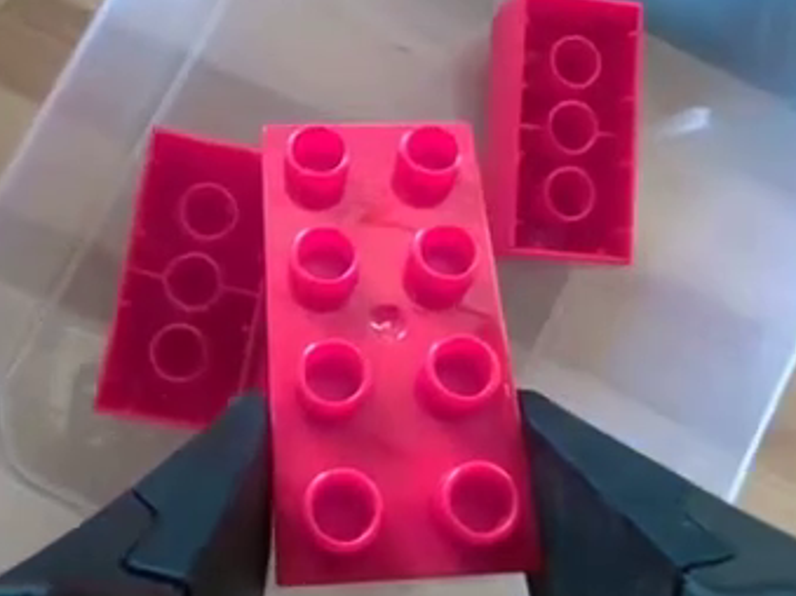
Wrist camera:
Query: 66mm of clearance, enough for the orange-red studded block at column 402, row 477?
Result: Yep.
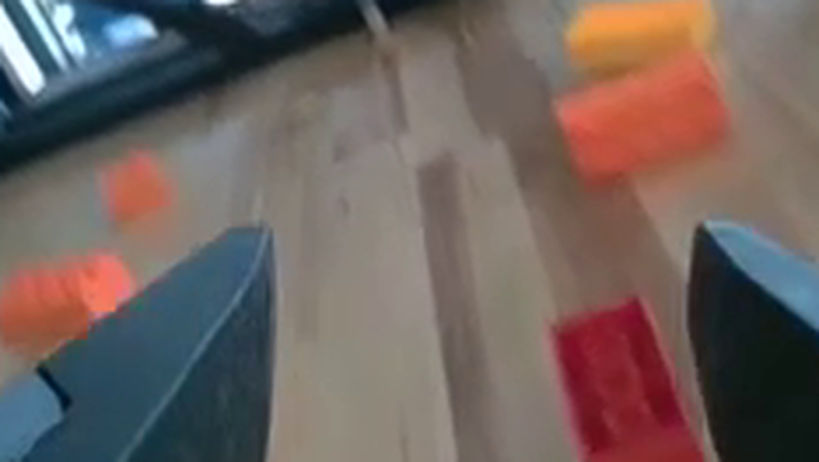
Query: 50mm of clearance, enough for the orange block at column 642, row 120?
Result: Yep.
